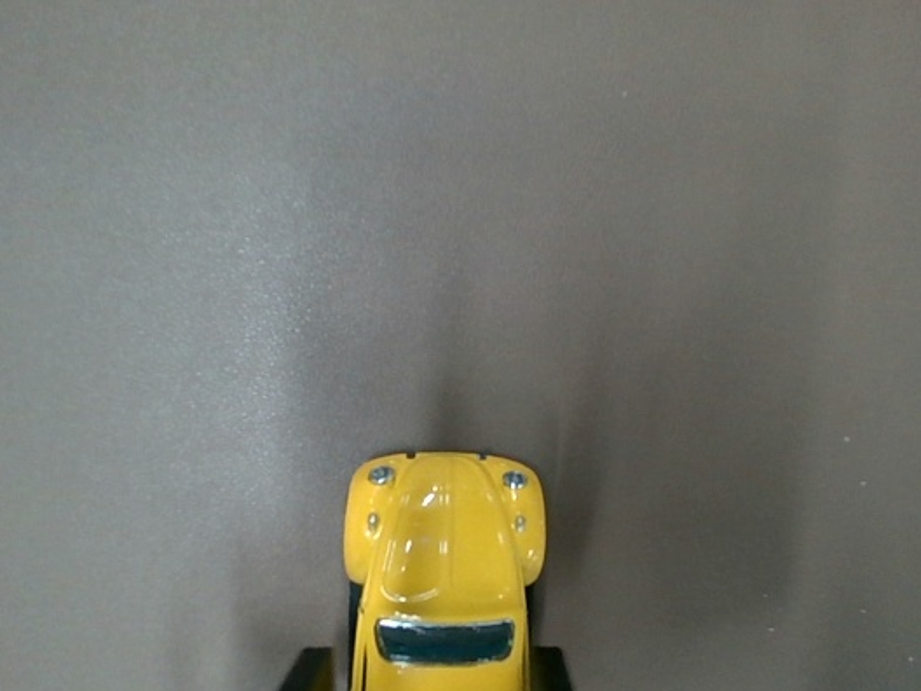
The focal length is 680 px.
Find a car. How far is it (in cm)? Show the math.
Pixel: (442, 524)
Opposite edges: (350, 644), (528, 645)
Size in the image = sqrt((528 - 350)^2 + (645 - 644)^2) = 178 px
True size: about 3.8 cm
Depth = focal length * true size / size in the image = 680 * 3.8 / 178 = 14.5 cm
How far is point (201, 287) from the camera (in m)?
0.16
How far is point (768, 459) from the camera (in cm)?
17.8
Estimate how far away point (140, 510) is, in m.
0.17
